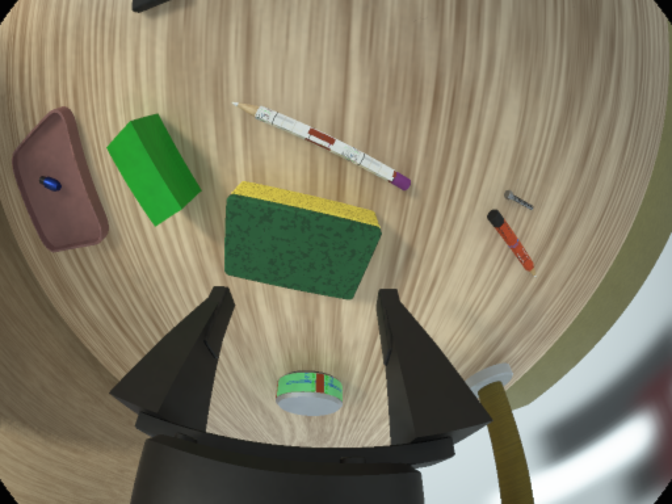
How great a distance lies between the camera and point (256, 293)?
0.662 feet

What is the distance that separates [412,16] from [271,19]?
76 mm

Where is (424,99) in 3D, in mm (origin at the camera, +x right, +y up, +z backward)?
(50, 86, -118)

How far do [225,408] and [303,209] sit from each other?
0.462 metres

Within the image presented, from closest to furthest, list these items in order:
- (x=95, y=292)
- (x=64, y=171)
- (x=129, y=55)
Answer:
(x=129, y=55) → (x=64, y=171) → (x=95, y=292)

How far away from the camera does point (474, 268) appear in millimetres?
191

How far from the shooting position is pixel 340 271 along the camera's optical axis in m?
0.154

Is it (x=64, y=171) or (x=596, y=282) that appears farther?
(x=596, y=282)

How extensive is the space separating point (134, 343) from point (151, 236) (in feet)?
0.743

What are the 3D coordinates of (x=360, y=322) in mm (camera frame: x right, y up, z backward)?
(22, -64, -225)

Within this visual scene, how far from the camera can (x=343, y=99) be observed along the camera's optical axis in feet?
0.392

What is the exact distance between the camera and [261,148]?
0.135 metres

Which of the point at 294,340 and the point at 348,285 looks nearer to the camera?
the point at 348,285

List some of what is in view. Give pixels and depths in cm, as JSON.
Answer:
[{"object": "pencil", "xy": [326, 143], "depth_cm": 12.7}, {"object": "tray", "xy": [71, 197], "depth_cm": 13.5}, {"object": "sponge", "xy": [298, 240], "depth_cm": 14.0}, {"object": "bolt", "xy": [517, 200], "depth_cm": 14.8}, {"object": "can", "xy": [309, 393], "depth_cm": 25.2}, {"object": "block", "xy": [152, 168], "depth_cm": 10.9}]

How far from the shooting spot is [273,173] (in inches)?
5.67

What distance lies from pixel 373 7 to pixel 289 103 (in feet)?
0.240

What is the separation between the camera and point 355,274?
0.156 m

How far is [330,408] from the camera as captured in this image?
0.277m
